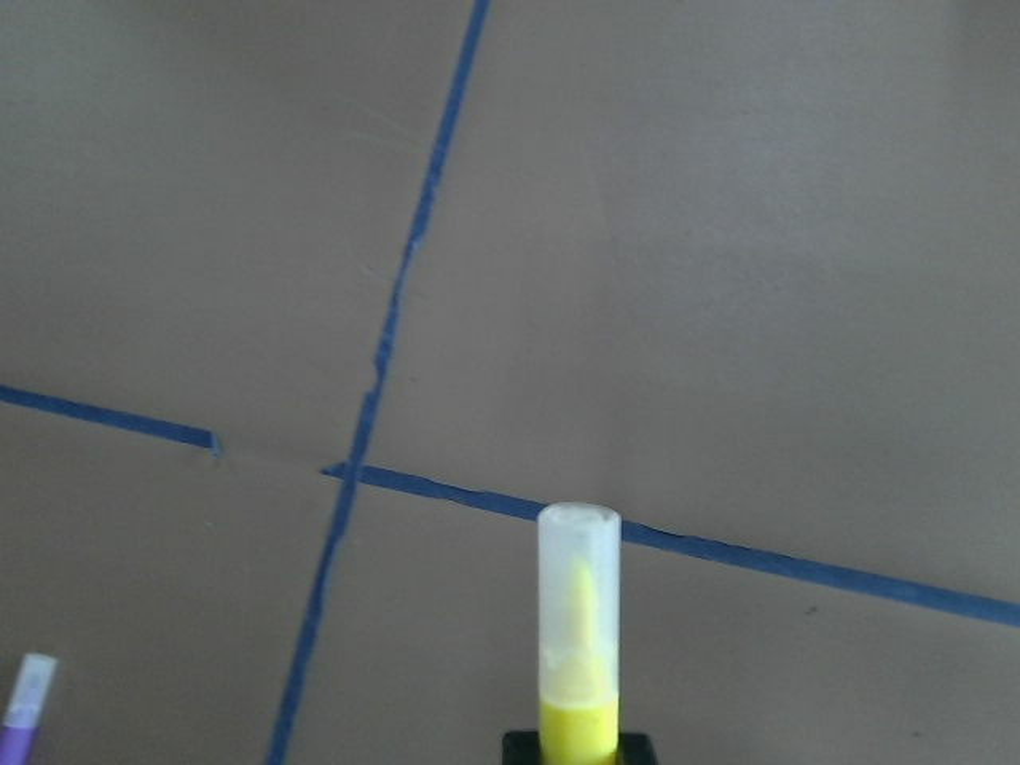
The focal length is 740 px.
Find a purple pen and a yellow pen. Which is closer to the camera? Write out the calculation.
Purple pen: pixel (23, 716), depth ≈ 39.5 cm
Yellow pen: pixel (579, 534), depth ≈ 13.5 cm
Depths: 13.5 < 39.5
Closer: yellow pen
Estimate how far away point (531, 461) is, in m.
0.39
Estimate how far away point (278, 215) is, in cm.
46.5
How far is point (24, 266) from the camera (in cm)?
49.5
